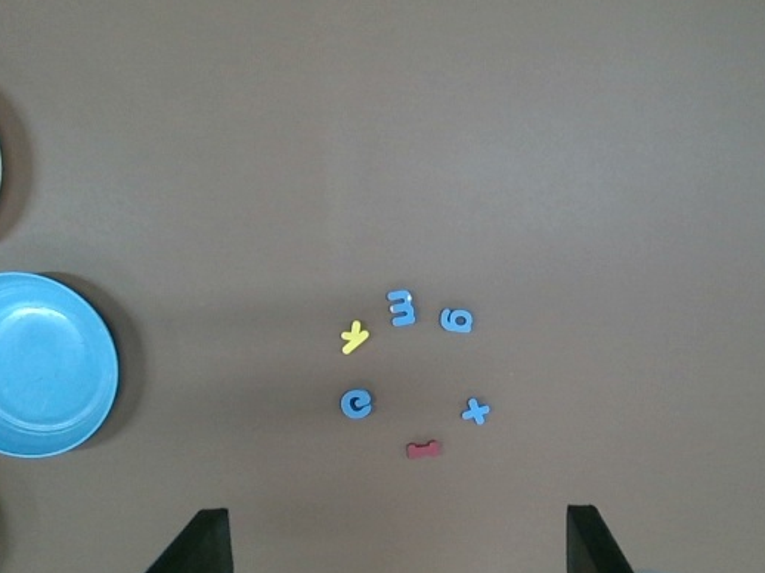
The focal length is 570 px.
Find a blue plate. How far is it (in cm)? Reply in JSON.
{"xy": [37, 352], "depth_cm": 60.9}
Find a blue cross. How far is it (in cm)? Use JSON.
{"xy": [477, 411], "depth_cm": 61.4}
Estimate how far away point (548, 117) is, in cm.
57.6
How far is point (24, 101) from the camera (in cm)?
57.8
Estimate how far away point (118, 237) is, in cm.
59.6
